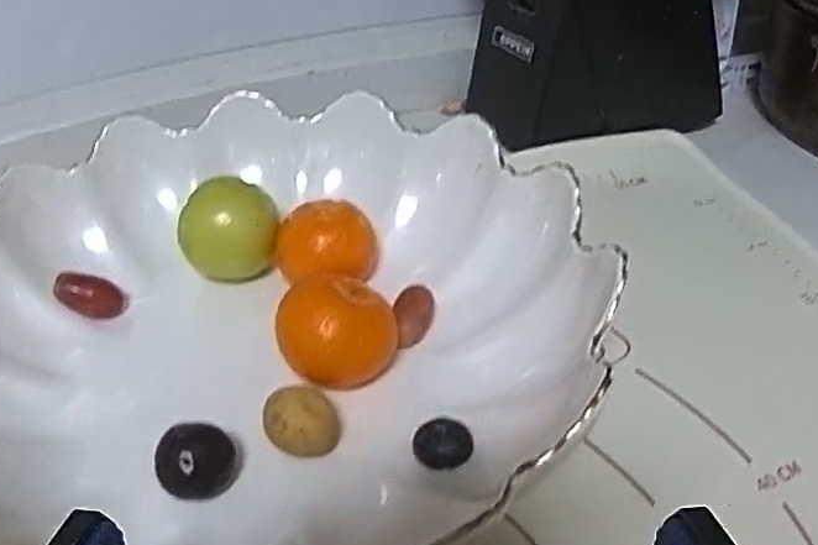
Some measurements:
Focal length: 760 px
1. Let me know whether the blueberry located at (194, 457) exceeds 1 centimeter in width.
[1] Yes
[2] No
[1] Yes
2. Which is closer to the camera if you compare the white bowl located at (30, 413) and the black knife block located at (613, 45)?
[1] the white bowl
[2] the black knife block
[1] the white bowl
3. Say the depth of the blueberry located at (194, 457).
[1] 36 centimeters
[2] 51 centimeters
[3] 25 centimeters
[3] 25 centimeters
